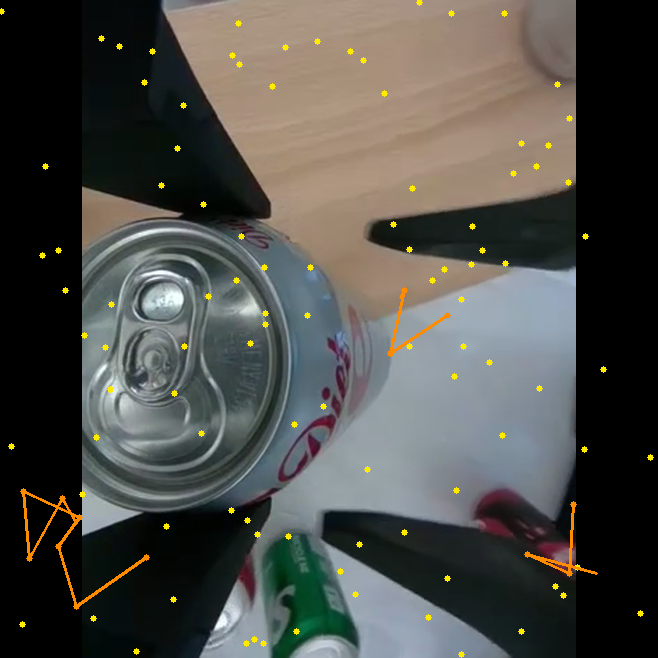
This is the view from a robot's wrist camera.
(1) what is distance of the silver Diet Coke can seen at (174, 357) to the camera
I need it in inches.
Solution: Approx. 3.2 inches
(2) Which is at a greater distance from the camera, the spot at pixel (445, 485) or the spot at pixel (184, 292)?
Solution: The spot at pixel (445, 485)
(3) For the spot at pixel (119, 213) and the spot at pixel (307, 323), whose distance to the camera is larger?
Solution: The spot at pixel (119, 213)
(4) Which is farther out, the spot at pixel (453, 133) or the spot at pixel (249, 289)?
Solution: The spot at pixel (453, 133)
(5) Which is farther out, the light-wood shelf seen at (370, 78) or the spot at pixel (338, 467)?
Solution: The spot at pixel (338, 467)
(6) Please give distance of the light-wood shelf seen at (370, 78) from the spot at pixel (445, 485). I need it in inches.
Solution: Approx. 15.2 inches
